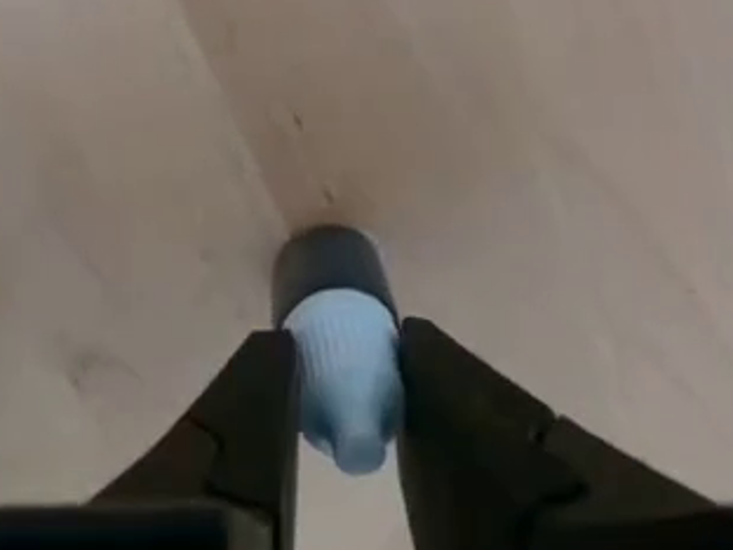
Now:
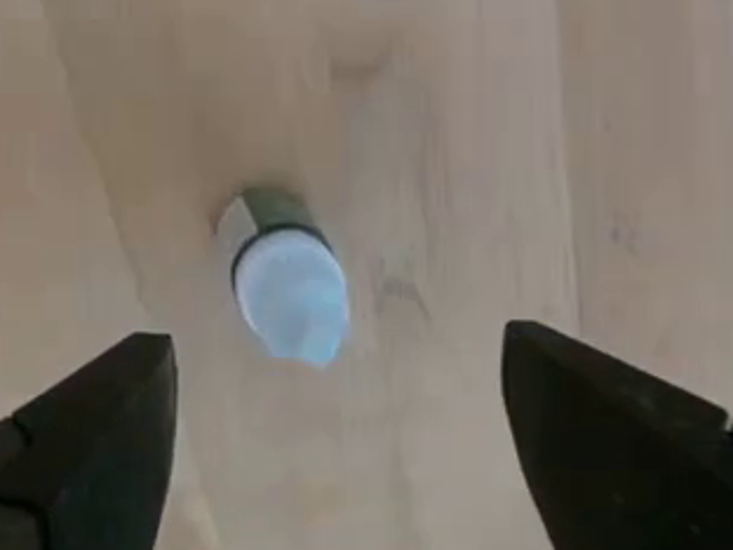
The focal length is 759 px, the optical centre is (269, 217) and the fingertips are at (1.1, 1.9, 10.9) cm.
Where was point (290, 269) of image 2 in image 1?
out of view
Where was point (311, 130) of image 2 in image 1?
out of view
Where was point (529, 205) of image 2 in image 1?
[220, 227]
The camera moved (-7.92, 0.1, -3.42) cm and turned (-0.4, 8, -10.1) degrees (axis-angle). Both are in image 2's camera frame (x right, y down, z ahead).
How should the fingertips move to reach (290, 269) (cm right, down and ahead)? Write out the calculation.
In image 1: out of view, so can't triangulate
Depth ≈ 12.0 cm
Right of the camera = (x - centre x) * depth / focal length = (290 - 269) * 12.0 / 759 = 0.3 cm
Down from the camera = (y - centre y) * depth / focal length = (269 - 217) * 12.0 / 759 = 0.8 cm
Offset = (right, down, depth) - fingertips = (0.3, 0.8, 12.0) - (1.1, 1.9, 10.9) = (-0.8, -1.1, 1.1) cm
Between the fingers? maybe
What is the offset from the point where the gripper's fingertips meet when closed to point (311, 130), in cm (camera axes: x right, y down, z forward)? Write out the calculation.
In image 1: out of view, so can't triangulate
Depth ≈ 14.4 cm
Right of the camera = (x - centre x) * depth / focal length = (311 - 269) * 14.4 / 759 = 0.8 cm
Down from the camera = (y - centre y) * depth / focal length = (130 - 217) * 14.4 / 759 = -1.7 cm
Offset = (right, down, depth) - fingertips = (0.8, -1.7, 14.4) - (1.1, 1.9, 10.9) = (-0.3, -3.6, 3.5) cm
Between the fingers? no
